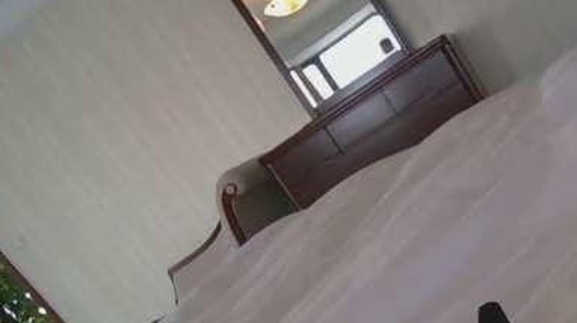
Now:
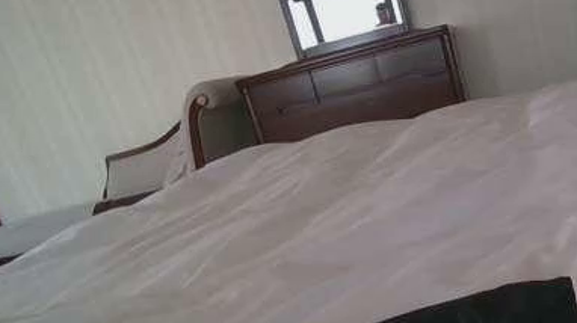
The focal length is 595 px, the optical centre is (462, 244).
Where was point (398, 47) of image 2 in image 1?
[403, 73]
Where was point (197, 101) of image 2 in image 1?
[226, 192]
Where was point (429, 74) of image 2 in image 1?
[443, 88]
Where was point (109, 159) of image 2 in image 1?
[171, 271]
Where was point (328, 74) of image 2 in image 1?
[343, 124]
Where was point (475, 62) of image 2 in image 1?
[486, 62]
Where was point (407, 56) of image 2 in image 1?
[415, 79]
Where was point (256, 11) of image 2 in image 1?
[260, 87]
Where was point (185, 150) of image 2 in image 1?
[230, 242]
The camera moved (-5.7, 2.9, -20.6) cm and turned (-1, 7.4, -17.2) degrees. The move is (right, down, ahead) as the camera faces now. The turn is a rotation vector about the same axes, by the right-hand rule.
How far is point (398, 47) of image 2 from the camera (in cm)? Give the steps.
Match in image 1: (403, 73)
Lens distortion: small
Without the rotation = (403, 73) rotated by (1, -7.4, 17.2) degrees = (381, 37)
Parallax in x = 381 - 398 = -17 px
Pixels from centre = 381 - 462 = -81 px
Depth = (focal length * move right - pixels from centre * move ahead) / parallax = (595 * (-5.7) - (-81) * (-20.6)) / (-17) = (-3391.5 - 1668.6) / (-17) = -5060.1 / (-17) = 297.7 cm
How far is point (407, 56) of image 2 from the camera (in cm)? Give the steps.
Match in image 1: (415, 79)
Lens distortion: small
Without the rotation = (415, 79) rotated by (1, -7.4, 17.2) degrees = (391, 47)
Parallax in x = 391 - 407 = -16 px
Pixels from centre = 391 - 462 = -71 px
Depth = (focal length * move right - pixels from centre * move ahead) / parallax = (595 * (-5.7) - (-71) * (-20.6)) / (-16) = (-3391.5 - 1462.6) / (-16) = -4854.1 / (-16) = 303.4 cm
